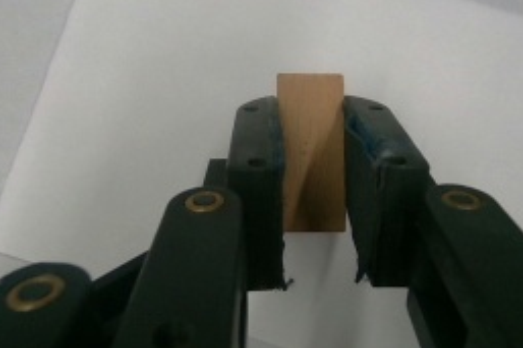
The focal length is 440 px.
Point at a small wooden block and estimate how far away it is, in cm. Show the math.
Pixel: (310, 151)
Edges: (310, 73), (313, 230)
Span in the image = sqrt((313 - 310)^2 + (230 - 73)^2) = 157 px
Physical span ≈ 3.6 cm
Distance = focal length * physical span / span in the image = 440 * 3.6 / 157 = 10.1 cm
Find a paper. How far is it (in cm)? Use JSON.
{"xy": [485, 94], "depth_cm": 12.1}
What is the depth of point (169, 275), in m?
0.060
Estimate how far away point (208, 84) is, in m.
0.123
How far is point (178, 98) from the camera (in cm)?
12.3
